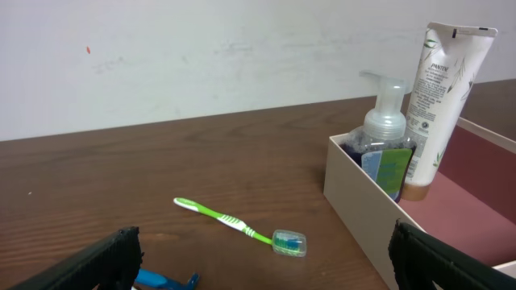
Without any mirroring error, which side of the gripper does the pump bottle at [385, 141] show up on in the camera image, right or left?

Right.

Suppose the toothbrush at [234, 223] and the white tube at [439, 96] swapped positions. From the camera's view, which side of the toothbrush at [234, 223] would the white tube at [439, 96] sit on, left or right?

Left.

If a plate must go to the right of both the white tube at [439, 96] and the toothbrush at [234, 223] in the image, which one must it go beside, the white tube at [439, 96] or the toothbrush at [234, 223]?

The white tube.

To tow the pump bottle at [385, 141] toward the nearer side edge of the picture, do you pull it left?

No.

